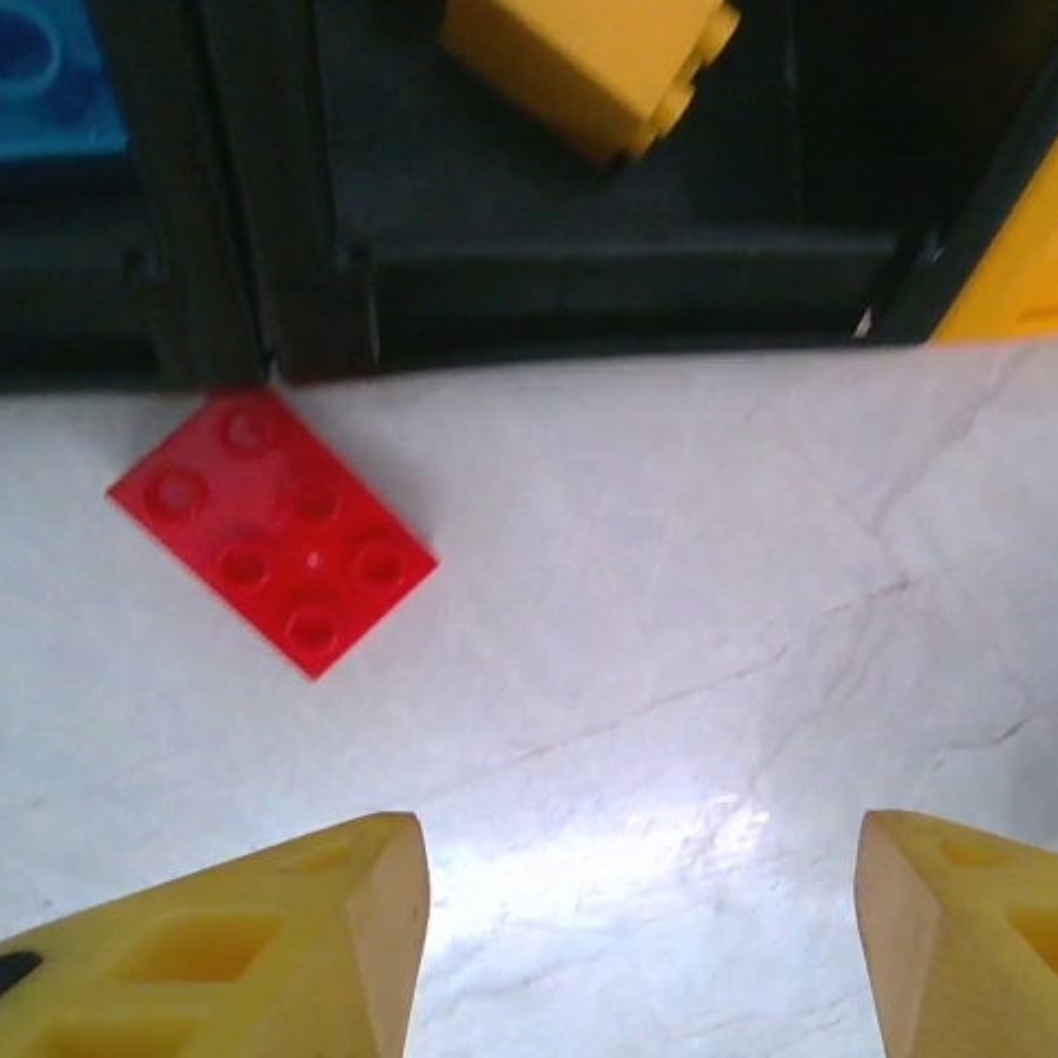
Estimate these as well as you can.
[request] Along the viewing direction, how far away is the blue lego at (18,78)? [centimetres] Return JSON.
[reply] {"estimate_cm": 12.9}
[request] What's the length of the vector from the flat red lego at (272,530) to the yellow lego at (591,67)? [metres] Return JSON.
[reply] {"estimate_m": 0.096}
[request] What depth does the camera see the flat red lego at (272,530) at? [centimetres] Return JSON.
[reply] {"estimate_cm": 15.0}
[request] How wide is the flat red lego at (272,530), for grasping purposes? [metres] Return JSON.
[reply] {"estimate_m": 0.031}
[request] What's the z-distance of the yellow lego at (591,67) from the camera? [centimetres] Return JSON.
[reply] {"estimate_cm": 14.3}
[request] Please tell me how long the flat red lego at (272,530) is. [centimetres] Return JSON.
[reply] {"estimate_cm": 4.7}
